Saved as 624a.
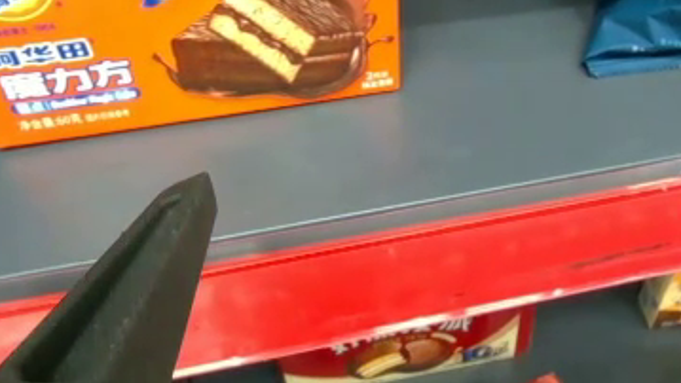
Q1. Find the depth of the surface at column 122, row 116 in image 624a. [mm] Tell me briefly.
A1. The camera is 282 mm from the surface at column 122, row 116 in image 624a.

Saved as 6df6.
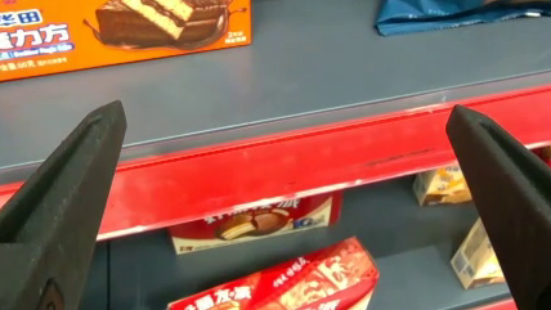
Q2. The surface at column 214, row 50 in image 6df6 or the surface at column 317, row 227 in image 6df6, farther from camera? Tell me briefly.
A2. The surface at column 317, row 227 in image 6df6 is the more distant one.

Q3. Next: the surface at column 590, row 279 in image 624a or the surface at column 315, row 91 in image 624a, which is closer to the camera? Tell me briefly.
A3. the surface at column 590, row 279 in image 624a

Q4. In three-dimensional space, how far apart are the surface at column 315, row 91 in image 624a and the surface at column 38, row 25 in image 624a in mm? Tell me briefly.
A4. It comes to 111 mm.

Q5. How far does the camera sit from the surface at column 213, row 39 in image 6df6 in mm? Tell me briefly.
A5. Close to 277 mm.

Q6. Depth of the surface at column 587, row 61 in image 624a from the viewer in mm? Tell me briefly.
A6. Its depth is about 295 mm.

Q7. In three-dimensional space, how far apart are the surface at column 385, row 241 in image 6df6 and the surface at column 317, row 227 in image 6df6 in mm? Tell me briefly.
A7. The distance is about 109 mm.

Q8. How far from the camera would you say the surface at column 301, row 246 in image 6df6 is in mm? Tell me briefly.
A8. Around 667 mm.

